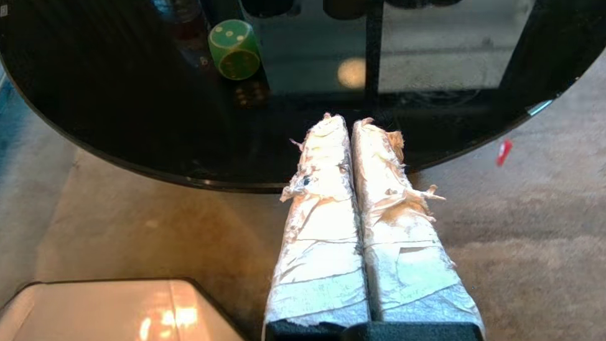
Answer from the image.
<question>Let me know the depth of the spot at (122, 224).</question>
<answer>approx. 88.0cm</answer>
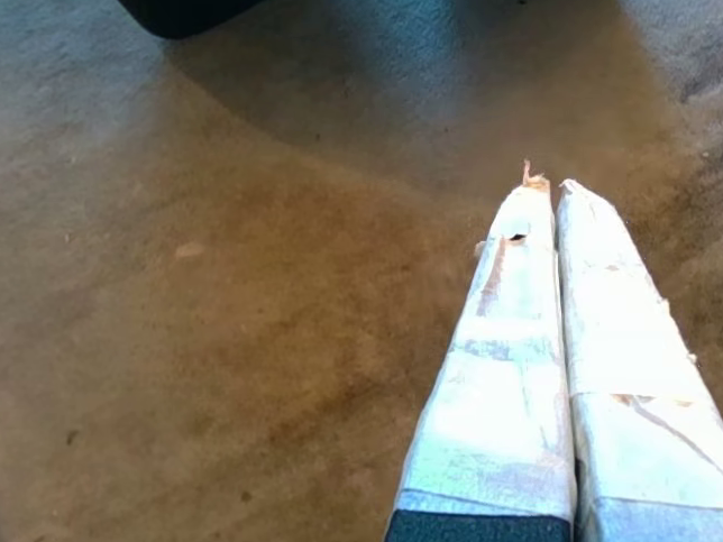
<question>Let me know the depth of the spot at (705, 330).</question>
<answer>approx. 69.6cm</answer>
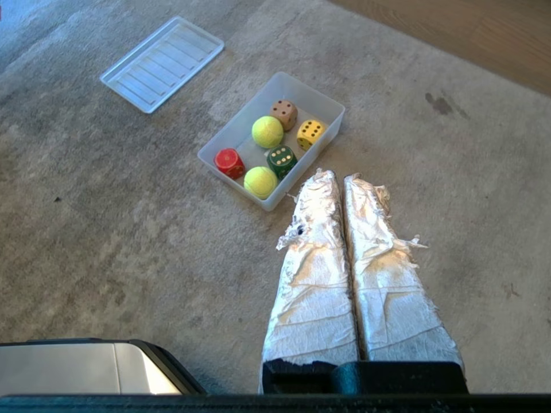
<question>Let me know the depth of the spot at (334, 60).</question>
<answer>approx. 89.5cm</answer>
